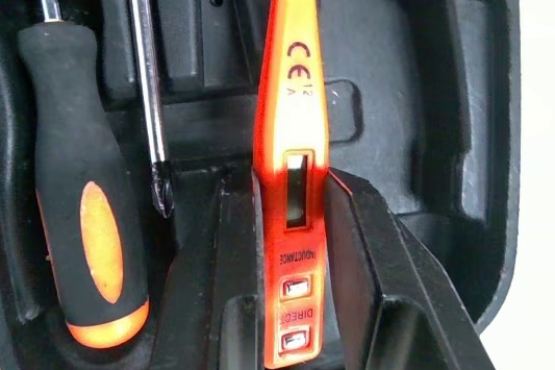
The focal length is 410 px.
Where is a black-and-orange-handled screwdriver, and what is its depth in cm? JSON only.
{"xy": [291, 145], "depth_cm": 9.0}
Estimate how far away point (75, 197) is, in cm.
9.7
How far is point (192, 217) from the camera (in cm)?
11.3
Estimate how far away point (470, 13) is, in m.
0.111
